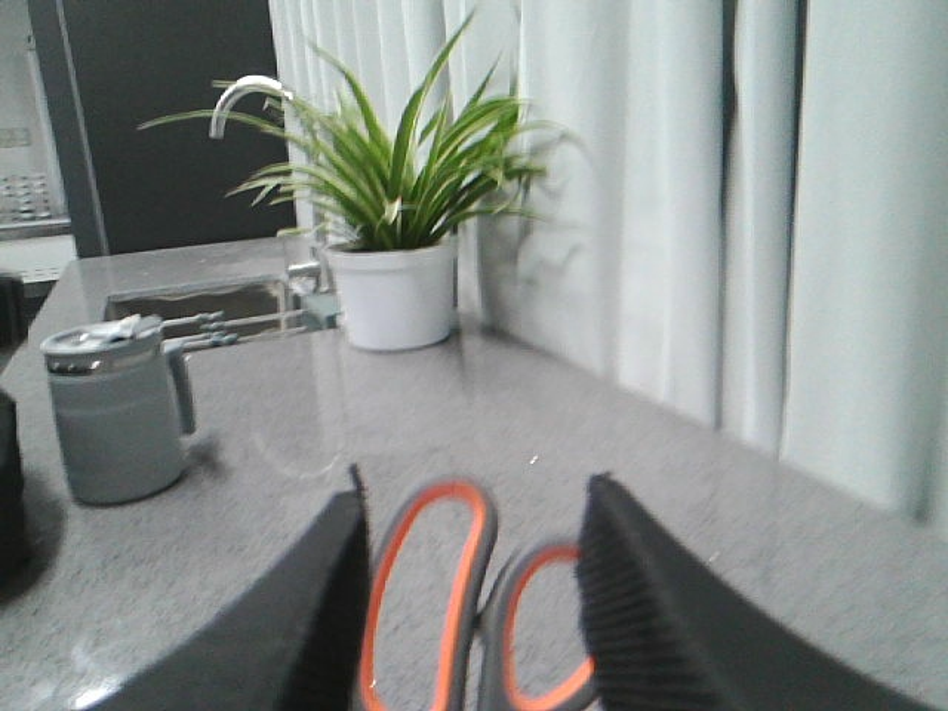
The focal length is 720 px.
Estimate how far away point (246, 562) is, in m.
0.486
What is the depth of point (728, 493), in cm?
54.6
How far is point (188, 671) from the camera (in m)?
0.068
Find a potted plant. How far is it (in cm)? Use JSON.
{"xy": [393, 289], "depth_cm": 92.7}
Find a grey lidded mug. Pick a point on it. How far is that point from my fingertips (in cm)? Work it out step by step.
Where the fingertips would meet: pixel (483, 537), depth ≈ 11.7 cm
Grey lidded mug: pixel (111, 416), depth ≈ 56.0 cm
Forward = object depth − fingertip depth = 56.0 − 11.7 = 44.3 cm
Right of the fingertips ≈ -28.2 cm
Down from the fingertips ≈ 2.7 cm
Distance = √(forward² + right² + down²) = √(44.3² + (-28.2)² + 2.7²) = 52.6 cm
